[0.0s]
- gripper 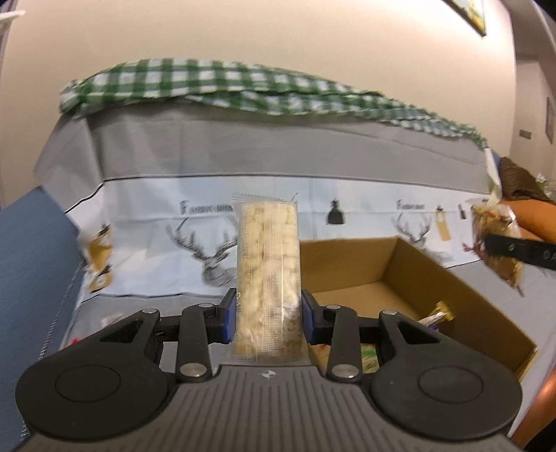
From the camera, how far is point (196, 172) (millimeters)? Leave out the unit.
546

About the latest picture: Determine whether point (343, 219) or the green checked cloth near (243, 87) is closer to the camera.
green checked cloth near (243, 87)

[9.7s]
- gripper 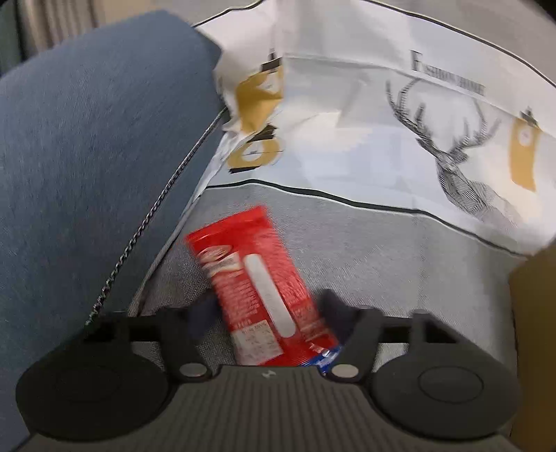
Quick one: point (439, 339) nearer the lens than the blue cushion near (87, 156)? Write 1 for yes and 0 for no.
1

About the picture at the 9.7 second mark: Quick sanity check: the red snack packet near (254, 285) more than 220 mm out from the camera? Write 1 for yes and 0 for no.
0

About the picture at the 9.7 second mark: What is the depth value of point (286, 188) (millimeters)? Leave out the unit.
219

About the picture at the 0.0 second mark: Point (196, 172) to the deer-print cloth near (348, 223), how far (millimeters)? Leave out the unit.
409

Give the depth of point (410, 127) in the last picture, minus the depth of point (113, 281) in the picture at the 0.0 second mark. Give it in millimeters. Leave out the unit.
-128

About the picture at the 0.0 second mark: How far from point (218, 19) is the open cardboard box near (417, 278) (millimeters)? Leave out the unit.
843

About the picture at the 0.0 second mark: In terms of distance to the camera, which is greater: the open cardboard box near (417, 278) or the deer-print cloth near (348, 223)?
deer-print cloth

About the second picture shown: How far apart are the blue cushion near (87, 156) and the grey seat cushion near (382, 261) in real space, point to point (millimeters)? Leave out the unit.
202

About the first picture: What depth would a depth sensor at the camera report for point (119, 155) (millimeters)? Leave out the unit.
465

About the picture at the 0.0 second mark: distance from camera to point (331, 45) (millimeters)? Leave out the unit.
688

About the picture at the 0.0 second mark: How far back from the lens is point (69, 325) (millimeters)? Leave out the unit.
307

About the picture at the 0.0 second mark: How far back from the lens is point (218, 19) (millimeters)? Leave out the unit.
560

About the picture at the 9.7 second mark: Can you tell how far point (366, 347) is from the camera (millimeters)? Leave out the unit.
71

